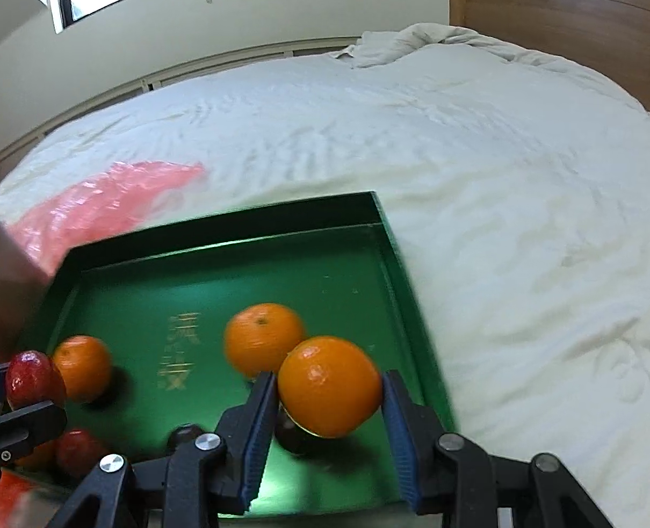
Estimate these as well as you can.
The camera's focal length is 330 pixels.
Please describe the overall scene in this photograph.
A dark gripper reaches over a green tray that holds several orange citrus fruits and some darker red fruits. The tray rests in front of a bed covered with a wrinkled white sheet, and a pink plastic bag lies to the left. A pale wall and a wooden panel are visible in the background.
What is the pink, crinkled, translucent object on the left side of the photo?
A plastic bag
At what distance from the camera does the surface at (80, 348) appear in inches?
6.4 in.
Could you estimate how far the surface at (445, 464) is from the camera in inches?
2.6 in.
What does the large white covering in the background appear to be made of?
Fabric
What distance separates the mandarin at (263, 336) from the camera in inches?
6.5 in.
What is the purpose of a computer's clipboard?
It temporarily stores copied or cut data so that the data can be pasted elsewhere.
Which is further off, the surface at (330, 40) or the surface at (334, 341)?
The surface at (330, 40).
